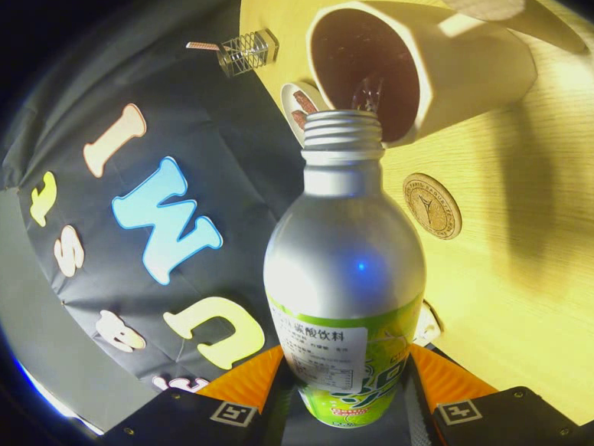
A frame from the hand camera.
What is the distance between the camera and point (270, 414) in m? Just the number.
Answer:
0.069
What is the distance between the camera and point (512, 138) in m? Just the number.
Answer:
0.131
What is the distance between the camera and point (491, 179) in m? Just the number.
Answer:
0.177
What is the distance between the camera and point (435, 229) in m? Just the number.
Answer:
0.312
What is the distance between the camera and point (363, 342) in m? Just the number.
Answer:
0.075
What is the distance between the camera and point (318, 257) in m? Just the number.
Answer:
0.074
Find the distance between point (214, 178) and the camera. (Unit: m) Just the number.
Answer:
0.715
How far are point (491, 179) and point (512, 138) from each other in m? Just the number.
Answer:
0.058
